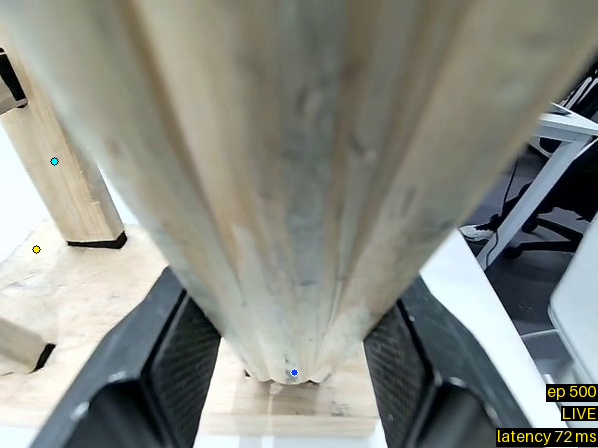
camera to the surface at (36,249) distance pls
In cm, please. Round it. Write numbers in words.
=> Twenty-one centimetres
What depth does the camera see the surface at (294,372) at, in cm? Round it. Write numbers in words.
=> Nine centimetres
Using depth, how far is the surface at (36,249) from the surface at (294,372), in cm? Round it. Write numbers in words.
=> Twenty-three centimetres
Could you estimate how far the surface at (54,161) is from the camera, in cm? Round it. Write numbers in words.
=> Seventeen centimetres
